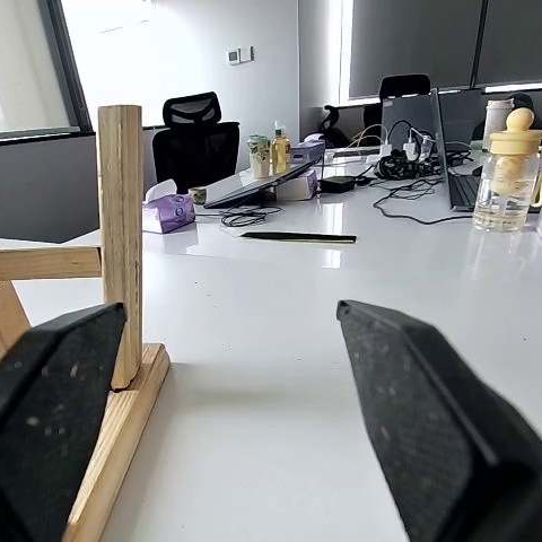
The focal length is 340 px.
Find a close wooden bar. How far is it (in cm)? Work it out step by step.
Pixel: (117, 149)
Opposite edges: (102, 247), (141, 247)
Size in the image = 141 - 102 = 39 px
Real size ≈ 2.5 cm
Depth = focal length * real size / size in the image = 340 * 2.5 / 39 = 21.8 cm
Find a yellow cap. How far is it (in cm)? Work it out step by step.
Pixel: (518, 140)
Opposite edges: (517, 110), (517, 155)
Size in the image = 155 - 110 = 45 px
Real size ≈ 6.8 cm
Depth = focal length * real size / size in the image = 340 * 6.8 / 45 = 51.4 cm
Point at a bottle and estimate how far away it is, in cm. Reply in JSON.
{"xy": [280, 146], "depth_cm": 118.5}
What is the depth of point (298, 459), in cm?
23.9
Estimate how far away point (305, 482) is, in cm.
22.3
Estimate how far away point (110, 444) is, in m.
0.224
